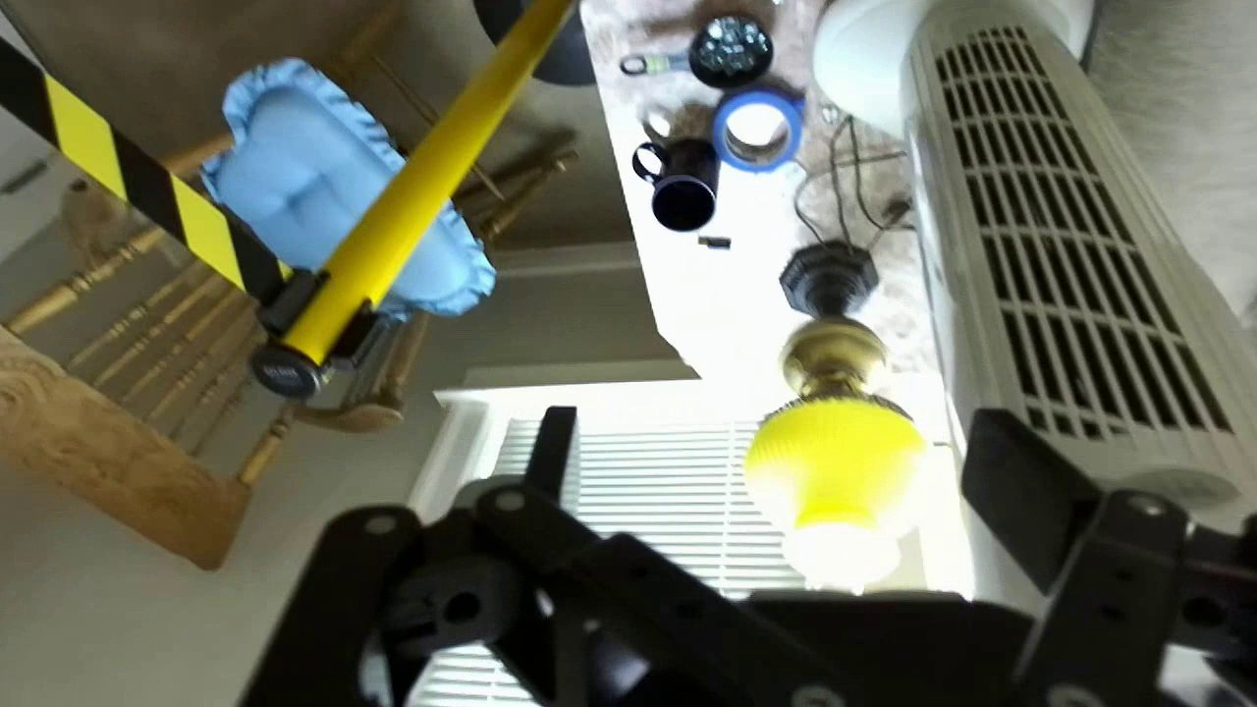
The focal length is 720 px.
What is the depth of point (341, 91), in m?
1.04
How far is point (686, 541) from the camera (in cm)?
114.1
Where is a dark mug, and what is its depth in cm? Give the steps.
Pixel: (687, 178)
Edges: (674, 144), (683, 230)
Size in pixels = √((683 − 674)² + (230 − 144)²) = 86 px
Physical size ≈ 10.5 cm
Depth = focal length × physical size / size in pixels = 720 × 10.5 / 86 = 87.9 cm
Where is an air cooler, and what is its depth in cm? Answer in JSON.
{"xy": [1093, 345], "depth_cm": 32.1}
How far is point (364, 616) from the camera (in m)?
0.09
